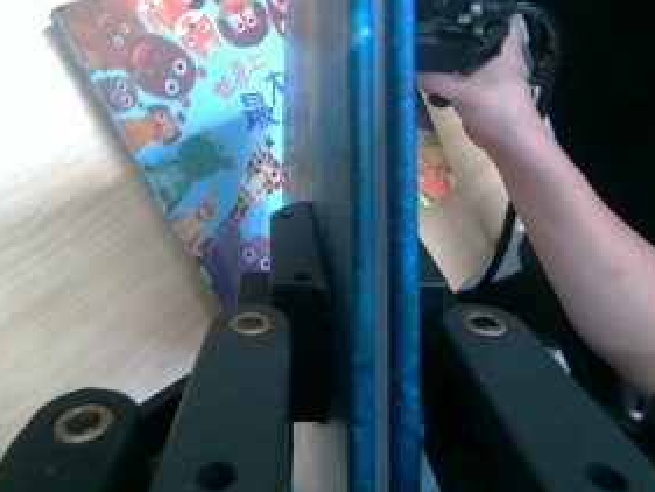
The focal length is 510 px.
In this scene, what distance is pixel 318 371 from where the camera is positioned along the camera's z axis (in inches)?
3.35

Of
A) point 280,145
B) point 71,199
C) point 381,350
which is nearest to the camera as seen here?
point 381,350

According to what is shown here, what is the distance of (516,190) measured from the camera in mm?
440

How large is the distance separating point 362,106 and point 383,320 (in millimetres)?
30

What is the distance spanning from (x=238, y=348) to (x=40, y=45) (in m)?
0.321

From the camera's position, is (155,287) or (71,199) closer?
(71,199)

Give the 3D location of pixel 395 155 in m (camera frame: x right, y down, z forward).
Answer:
(0.009, -0.012, 0.070)

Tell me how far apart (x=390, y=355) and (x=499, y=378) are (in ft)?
0.045

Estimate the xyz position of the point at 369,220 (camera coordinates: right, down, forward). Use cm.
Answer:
(0.6, -0.4, 7.0)

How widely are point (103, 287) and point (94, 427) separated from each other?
0.292m

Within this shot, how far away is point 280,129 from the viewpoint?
1.253 feet

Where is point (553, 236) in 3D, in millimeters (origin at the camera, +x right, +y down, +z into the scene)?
(188, -8, 441)

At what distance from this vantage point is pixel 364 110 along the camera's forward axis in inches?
2.77

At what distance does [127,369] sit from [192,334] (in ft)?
0.165

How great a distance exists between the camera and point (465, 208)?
0.534m

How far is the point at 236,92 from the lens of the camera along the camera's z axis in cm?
36.2

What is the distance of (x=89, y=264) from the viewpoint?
0.318 meters

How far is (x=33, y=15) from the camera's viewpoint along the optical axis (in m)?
0.301

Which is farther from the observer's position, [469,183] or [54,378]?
[469,183]

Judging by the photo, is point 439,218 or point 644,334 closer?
point 644,334

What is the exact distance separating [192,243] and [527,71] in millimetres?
287

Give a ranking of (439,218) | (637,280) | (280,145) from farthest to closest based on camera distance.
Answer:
(439,218) > (637,280) > (280,145)

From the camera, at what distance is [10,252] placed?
29.1 centimetres
